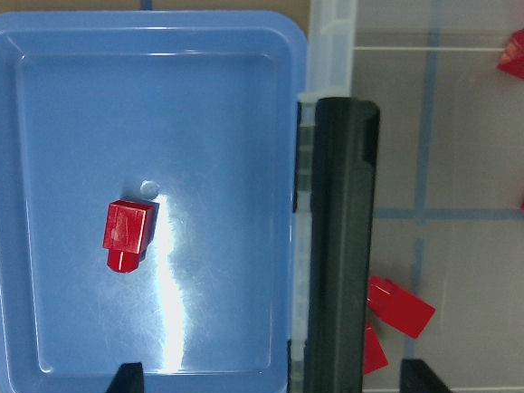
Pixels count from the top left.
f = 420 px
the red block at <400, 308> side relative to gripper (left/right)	right
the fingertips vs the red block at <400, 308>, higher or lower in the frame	lower
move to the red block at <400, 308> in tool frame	12.2 cm right, then 3.8 cm down, then 18.6 cm forward
